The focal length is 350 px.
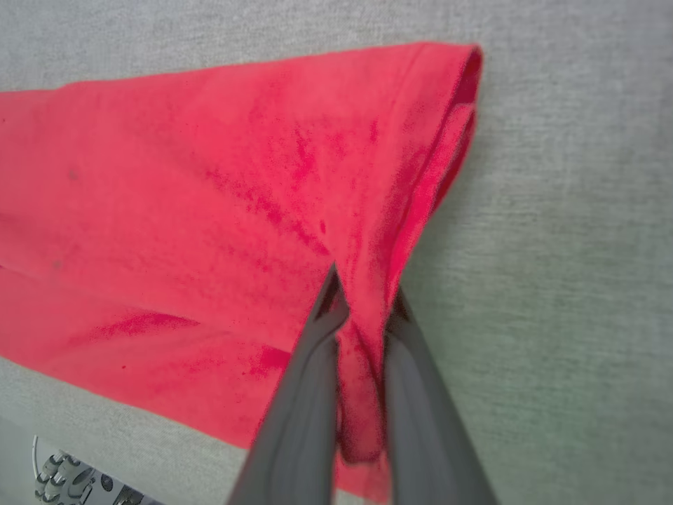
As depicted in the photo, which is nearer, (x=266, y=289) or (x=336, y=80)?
(x=336, y=80)

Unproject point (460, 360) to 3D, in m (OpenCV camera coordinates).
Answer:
(0.041, 0.035, 0.110)

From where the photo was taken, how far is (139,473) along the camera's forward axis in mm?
176

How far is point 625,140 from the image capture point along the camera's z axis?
0.090 m

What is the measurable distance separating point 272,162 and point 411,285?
0.064m

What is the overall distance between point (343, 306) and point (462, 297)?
0.044 meters

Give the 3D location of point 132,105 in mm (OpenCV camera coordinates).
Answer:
(-85, -62, 145)

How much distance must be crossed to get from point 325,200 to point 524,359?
8.0 cm

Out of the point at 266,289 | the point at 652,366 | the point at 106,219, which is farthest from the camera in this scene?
the point at 106,219

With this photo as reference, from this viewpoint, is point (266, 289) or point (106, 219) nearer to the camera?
point (266, 289)

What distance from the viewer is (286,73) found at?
115mm

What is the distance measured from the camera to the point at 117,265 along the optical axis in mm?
156

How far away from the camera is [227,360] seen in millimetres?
142

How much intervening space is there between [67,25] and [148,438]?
0.722ft

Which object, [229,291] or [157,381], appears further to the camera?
[157,381]

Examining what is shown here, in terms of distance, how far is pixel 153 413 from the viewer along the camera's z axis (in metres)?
0.168

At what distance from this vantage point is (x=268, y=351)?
135 mm

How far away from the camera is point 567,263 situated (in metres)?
0.097

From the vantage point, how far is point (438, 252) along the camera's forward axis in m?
0.110

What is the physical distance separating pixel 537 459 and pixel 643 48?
12.8cm

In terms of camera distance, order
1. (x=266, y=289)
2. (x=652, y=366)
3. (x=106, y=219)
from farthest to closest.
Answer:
(x=106, y=219), (x=266, y=289), (x=652, y=366)

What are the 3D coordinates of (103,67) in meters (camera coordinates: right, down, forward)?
(-0.114, -0.090, 0.167)

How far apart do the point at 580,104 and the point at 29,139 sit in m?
0.238
